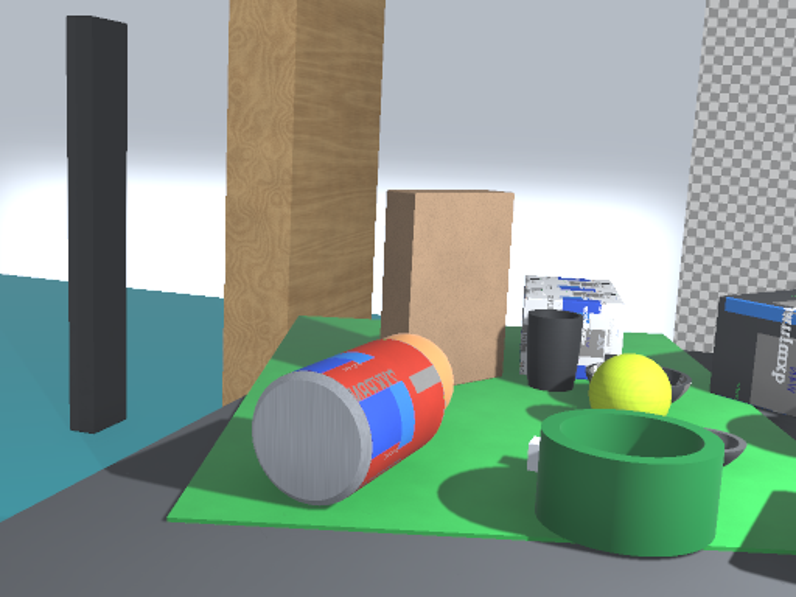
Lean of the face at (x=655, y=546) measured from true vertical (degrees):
0
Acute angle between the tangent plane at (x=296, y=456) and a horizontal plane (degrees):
90
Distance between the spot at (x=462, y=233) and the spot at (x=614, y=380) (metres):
0.182
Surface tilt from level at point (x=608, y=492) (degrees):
90
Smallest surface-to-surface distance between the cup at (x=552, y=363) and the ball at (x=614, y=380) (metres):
0.078
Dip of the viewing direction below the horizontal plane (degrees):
10
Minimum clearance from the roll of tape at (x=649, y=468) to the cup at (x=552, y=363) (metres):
0.213
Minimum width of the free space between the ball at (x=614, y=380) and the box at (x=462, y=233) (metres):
0.130
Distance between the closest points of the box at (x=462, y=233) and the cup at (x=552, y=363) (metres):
0.022
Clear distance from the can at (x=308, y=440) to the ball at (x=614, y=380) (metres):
0.129
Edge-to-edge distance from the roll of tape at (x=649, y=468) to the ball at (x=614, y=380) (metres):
0.088
